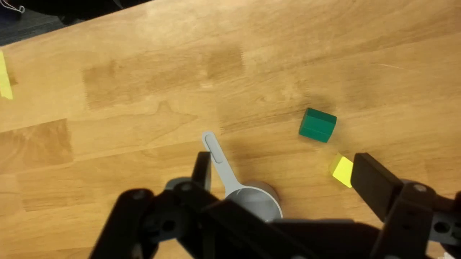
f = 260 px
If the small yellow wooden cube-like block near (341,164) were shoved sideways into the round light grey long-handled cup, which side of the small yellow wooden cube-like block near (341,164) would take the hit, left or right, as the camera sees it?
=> left
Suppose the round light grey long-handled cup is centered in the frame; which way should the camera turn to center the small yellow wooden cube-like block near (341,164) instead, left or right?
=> right
